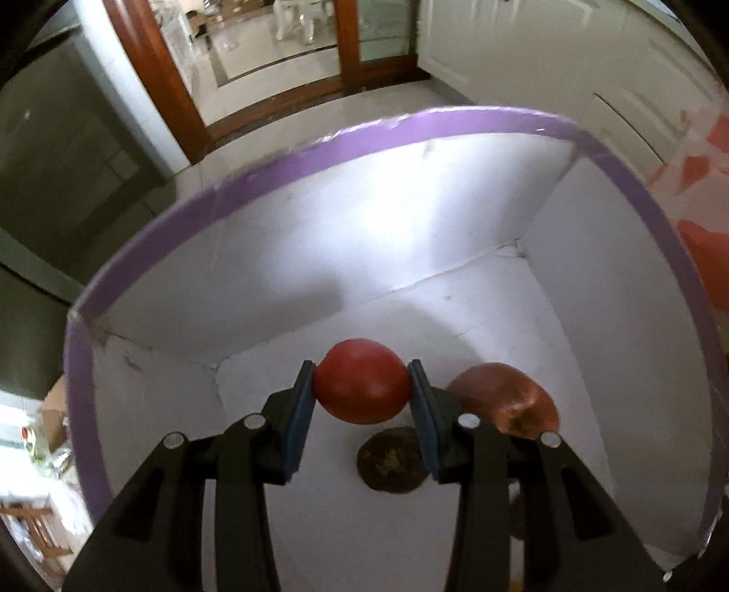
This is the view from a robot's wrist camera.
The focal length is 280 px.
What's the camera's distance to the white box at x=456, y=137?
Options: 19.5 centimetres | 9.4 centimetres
9.4 centimetres
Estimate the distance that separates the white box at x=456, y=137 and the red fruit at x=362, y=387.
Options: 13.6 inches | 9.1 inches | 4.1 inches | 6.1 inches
4.1 inches
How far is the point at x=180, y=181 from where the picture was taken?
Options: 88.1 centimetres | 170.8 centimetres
88.1 centimetres
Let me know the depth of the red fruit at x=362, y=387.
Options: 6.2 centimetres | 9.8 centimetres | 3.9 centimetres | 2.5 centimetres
9.8 centimetres
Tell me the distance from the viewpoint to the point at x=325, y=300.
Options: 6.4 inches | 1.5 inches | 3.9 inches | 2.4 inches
6.4 inches
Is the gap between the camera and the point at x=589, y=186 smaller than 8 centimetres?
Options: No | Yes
No
